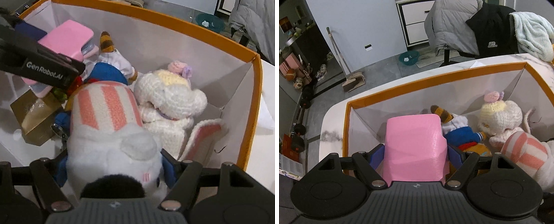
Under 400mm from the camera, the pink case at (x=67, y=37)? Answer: Yes
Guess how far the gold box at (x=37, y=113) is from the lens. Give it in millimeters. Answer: 203mm or so.
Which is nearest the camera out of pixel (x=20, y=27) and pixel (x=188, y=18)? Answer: Going with pixel (x=20, y=27).
